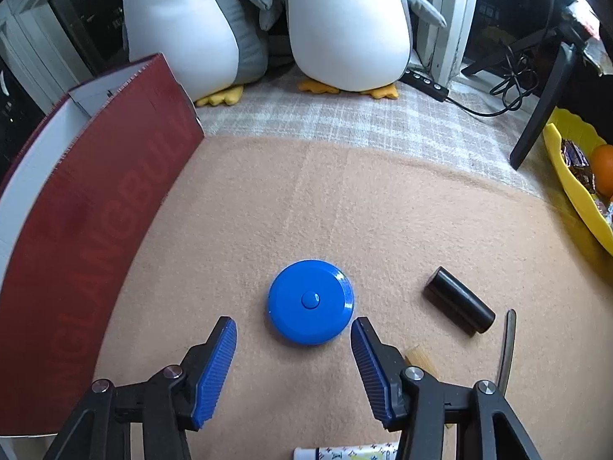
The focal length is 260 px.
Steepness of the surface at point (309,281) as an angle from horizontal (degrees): 1 degree
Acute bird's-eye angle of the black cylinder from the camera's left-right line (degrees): 43 degrees
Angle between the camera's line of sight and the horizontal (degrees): 63 degrees
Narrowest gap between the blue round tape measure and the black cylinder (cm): 4.8 centimetres
